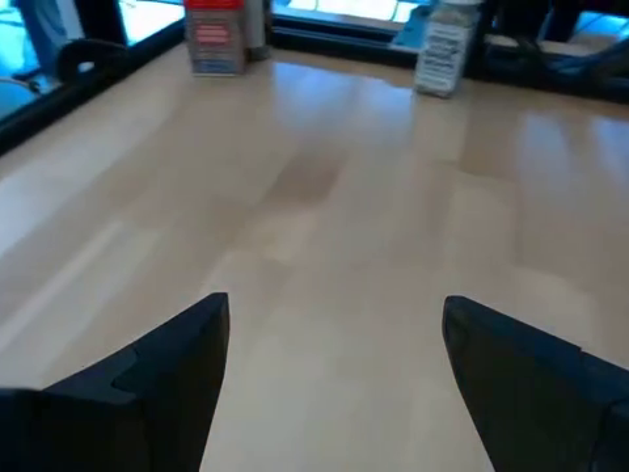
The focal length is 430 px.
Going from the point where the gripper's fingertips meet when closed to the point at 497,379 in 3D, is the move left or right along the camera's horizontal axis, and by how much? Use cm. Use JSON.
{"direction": "right", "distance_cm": 3.2}

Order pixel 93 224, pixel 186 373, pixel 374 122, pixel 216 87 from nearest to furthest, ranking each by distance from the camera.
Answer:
pixel 186 373
pixel 93 224
pixel 374 122
pixel 216 87

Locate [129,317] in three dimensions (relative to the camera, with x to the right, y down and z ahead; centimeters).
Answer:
(-11.2, 4.9, 24.8)

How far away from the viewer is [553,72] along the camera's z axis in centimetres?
49.4

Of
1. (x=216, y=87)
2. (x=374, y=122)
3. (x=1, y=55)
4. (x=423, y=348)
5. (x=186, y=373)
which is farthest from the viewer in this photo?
(x=1, y=55)

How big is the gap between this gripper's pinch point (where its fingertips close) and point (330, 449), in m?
0.124

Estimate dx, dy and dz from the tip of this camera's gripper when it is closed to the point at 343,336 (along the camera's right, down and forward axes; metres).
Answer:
(0.014, 0.038, 0.140)

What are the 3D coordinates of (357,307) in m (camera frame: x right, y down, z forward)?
(0.026, 0.044, 0.265)

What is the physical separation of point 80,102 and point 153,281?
0.899 ft

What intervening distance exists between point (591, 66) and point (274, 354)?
480mm

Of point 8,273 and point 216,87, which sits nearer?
point 8,273

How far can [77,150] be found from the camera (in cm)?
37.3

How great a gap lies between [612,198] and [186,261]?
13.45 inches

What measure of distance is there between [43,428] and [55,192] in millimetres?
349

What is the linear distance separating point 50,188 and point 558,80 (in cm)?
53.2

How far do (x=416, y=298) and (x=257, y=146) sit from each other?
20.6cm

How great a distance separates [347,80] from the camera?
0.502m

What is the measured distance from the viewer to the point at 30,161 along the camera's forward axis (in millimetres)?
357

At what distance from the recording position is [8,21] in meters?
3.057

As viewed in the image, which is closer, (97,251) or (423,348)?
(423,348)

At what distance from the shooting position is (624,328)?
26.5 centimetres

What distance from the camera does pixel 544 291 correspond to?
283mm

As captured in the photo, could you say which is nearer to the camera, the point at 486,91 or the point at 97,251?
the point at 97,251

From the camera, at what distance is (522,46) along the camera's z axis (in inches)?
20.88

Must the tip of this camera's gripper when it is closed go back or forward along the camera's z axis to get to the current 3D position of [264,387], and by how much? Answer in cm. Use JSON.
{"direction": "forward", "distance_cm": 11.3}

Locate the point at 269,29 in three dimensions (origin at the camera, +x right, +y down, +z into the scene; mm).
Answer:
(-58, -260, 532)

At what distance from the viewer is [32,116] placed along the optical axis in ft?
1.258
